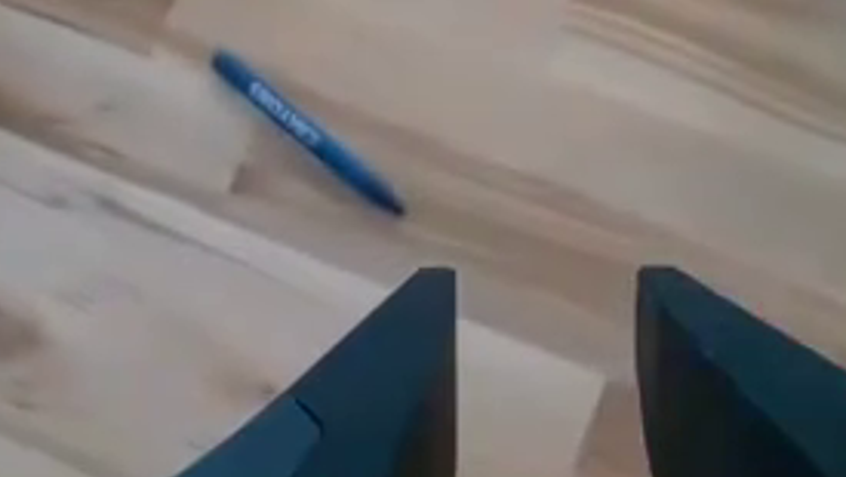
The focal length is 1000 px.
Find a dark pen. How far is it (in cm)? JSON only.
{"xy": [306, 136], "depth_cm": 35.0}
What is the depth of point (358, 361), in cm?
8.1
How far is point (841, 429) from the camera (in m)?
0.070
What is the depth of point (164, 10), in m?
0.372
